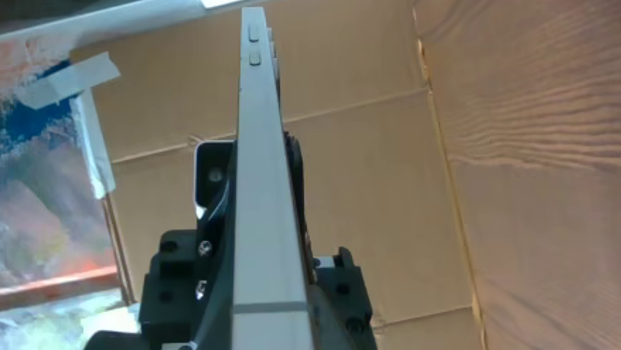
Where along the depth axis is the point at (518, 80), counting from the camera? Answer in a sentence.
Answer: From the lens, the point at (518, 80) is about 52.2cm away.
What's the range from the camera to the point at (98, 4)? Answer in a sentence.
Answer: The point at (98, 4) sits 75.2cm from the camera.
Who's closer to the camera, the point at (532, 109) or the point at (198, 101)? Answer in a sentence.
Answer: Of the point at (198, 101) and the point at (532, 109), the one nearer the lens is the point at (532, 109).
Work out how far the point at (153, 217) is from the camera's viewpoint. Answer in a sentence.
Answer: The distance between the lens and the point at (153, 217) is 78.3cm.
